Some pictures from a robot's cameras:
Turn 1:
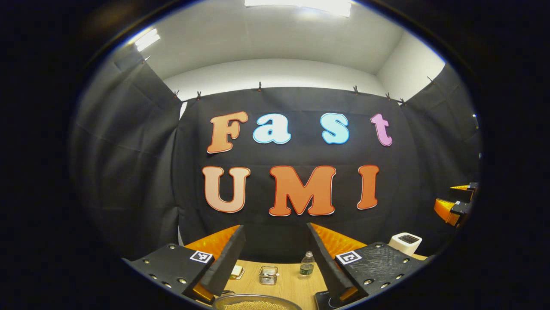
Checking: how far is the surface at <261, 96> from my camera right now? roughly 74.9 cm
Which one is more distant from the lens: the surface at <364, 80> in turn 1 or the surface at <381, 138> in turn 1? the surface at <364, 80> in turn 1
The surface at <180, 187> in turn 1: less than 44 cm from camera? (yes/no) no
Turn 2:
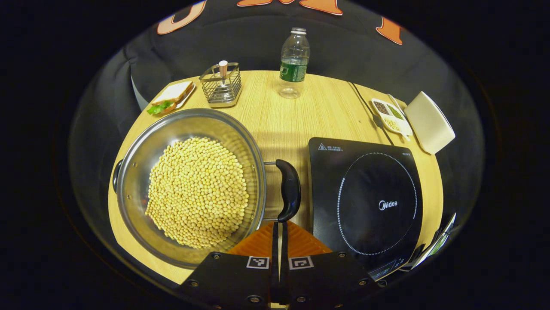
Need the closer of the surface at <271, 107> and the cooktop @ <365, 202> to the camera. the cooktop @ <365, 202>
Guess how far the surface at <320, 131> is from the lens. roughly 27.7 cm
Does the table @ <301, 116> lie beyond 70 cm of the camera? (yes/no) no
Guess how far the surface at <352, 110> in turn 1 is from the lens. roughly 71.3 cm
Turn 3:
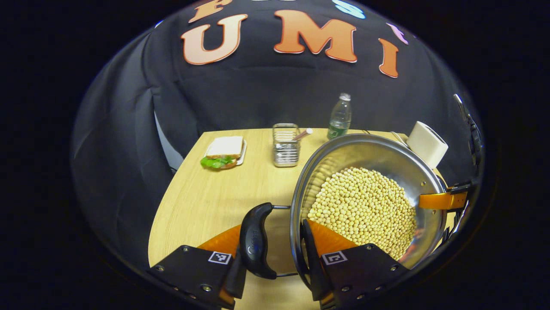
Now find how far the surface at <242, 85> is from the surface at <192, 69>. roughly 24.0 cm
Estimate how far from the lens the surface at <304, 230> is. roughly 11.3 cm
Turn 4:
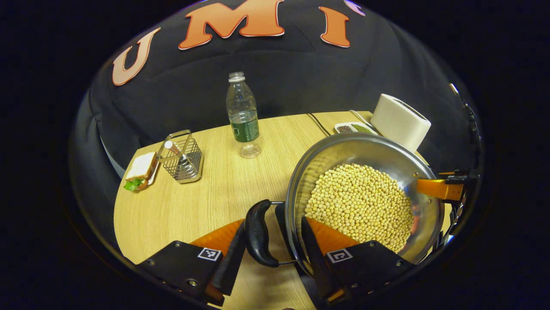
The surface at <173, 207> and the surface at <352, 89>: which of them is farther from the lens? the surface at <352, 89>
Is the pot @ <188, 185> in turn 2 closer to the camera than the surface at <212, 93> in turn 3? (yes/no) yes
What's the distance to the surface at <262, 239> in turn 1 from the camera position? roughly 60.9 cm
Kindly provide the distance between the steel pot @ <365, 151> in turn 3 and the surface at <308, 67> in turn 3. roughly 45.6 cm
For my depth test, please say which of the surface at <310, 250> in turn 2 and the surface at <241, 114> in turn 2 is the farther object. the surface at <241, 114> in turn 2
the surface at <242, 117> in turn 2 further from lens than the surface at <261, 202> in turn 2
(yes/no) yes
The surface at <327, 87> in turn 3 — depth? roughly 49.4 cm
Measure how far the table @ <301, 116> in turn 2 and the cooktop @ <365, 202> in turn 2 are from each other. roughly 24.2 cm
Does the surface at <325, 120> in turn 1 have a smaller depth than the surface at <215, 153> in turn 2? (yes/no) no
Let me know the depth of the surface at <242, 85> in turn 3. roughly 48.7 cm
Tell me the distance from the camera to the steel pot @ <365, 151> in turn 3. roughly 19.5 cm
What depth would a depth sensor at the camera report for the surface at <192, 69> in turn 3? roughly 36.7 cm
